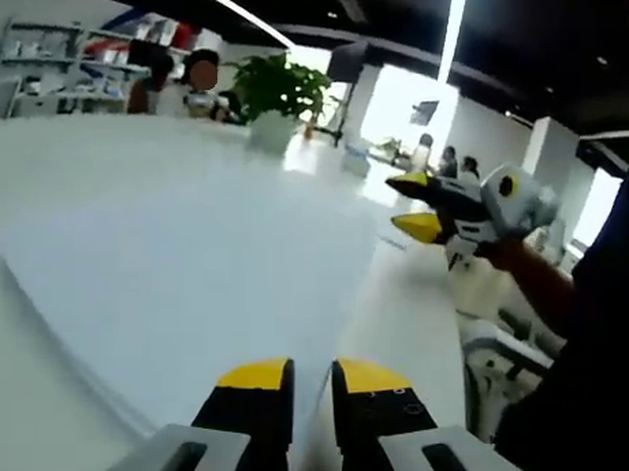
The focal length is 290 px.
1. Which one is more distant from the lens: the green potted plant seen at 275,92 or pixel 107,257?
It would be the green potted plant seen at 275,92.
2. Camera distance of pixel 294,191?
Roughly 47 cm from the viewpoint.
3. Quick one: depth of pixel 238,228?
Maybe 25 cm.
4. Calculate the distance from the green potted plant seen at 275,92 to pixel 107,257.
The distance is about 77 cm.
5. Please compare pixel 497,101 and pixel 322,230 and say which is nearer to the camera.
Pretty sure it's pixel 322,230.
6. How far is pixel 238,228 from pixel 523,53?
Roughly 448 cm.
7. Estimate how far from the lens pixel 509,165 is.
The depth is 26 cm.
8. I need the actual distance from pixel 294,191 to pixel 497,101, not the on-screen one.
Best guess: 599 cm.
